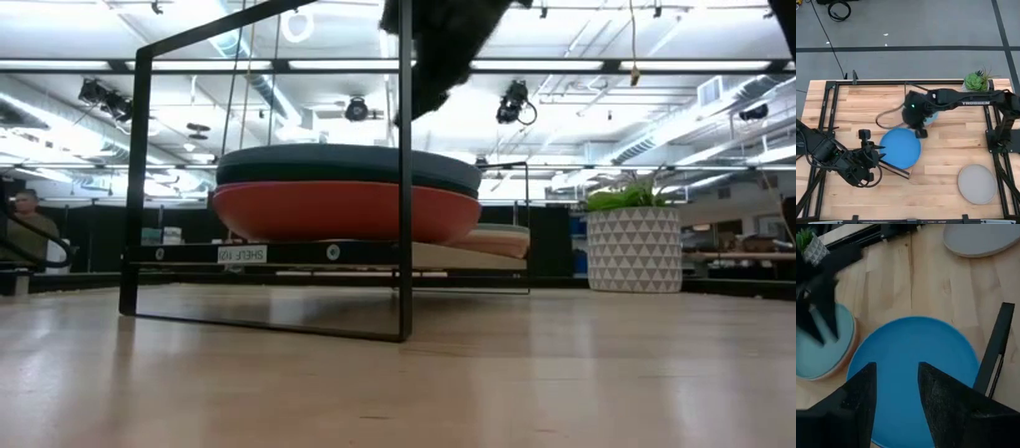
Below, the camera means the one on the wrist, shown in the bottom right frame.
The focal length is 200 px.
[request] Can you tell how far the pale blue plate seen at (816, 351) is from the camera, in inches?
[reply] Approx. 17.2 inches
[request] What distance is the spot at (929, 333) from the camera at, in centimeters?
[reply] Approx. 33.0 centimeters
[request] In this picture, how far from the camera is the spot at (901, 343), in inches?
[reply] Approx. 13.5 inches
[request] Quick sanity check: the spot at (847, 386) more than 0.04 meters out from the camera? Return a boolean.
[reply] True
